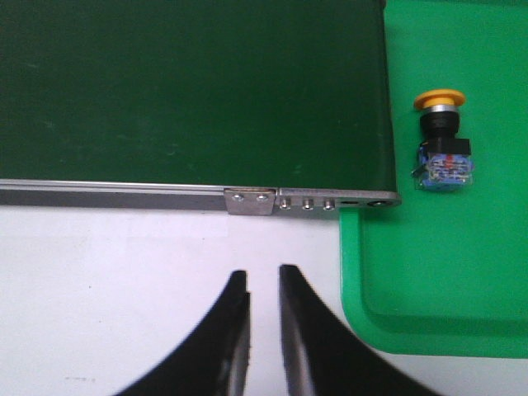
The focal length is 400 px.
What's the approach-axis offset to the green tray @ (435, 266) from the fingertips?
169 mm in the pointing direction.
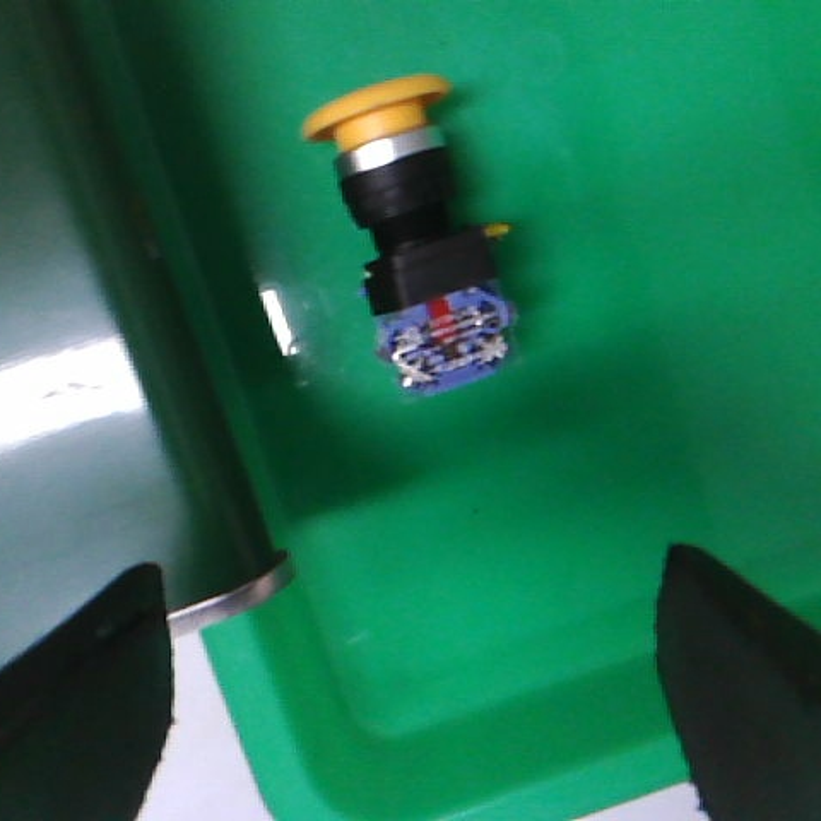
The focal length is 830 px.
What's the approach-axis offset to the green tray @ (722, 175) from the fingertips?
148 mm in the pointing direction.
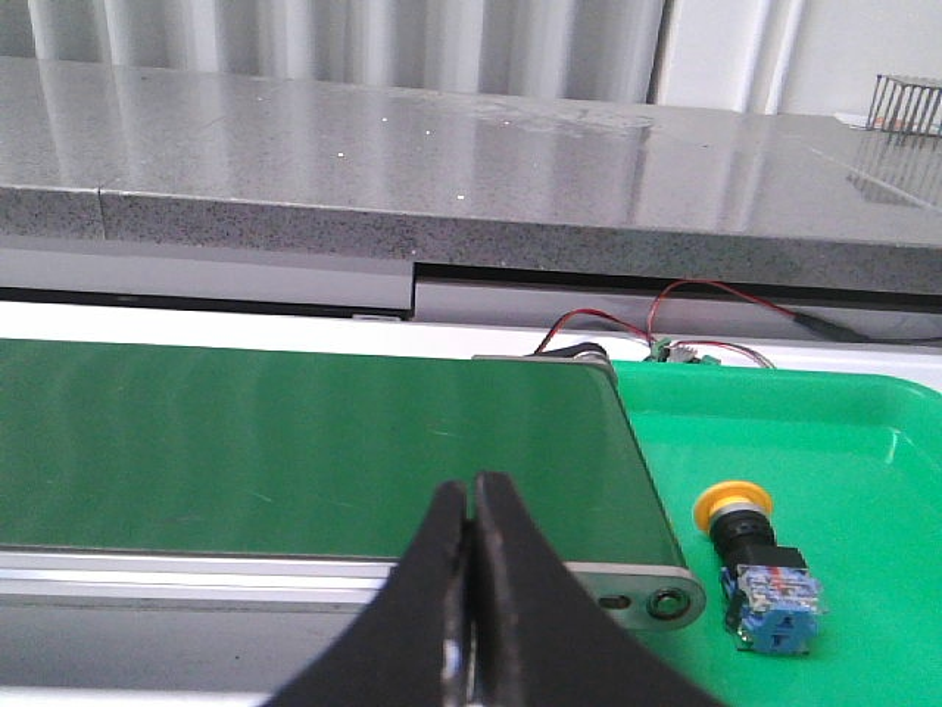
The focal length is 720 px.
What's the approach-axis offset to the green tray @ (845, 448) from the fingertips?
292 mm in the pointing direction.
